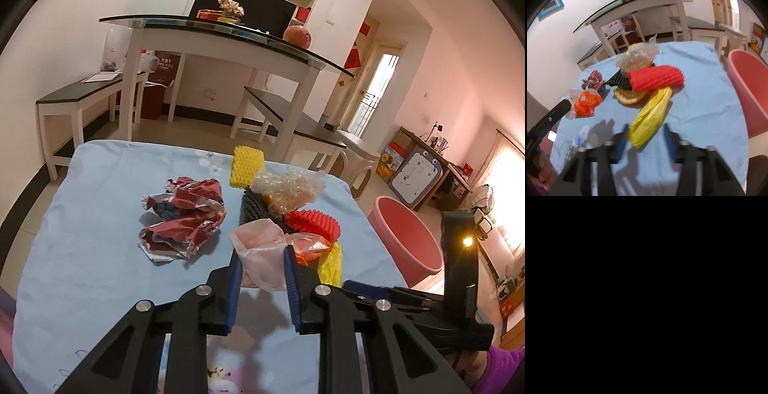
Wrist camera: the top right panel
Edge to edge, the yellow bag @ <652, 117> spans 3.6 cm.
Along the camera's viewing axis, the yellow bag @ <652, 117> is 12.2 cm out.
